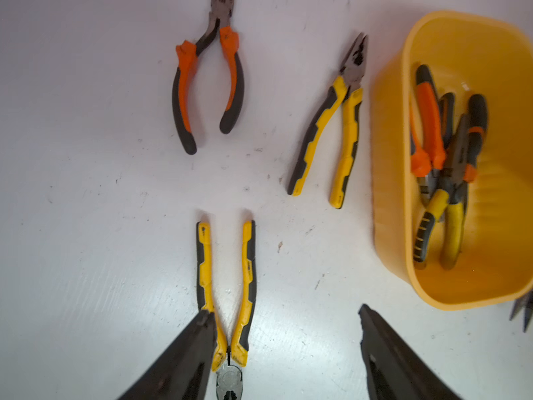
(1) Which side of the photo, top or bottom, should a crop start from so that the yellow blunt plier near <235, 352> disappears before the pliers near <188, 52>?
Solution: Bottom.
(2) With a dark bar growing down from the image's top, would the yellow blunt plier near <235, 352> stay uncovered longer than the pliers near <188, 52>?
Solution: Yes.
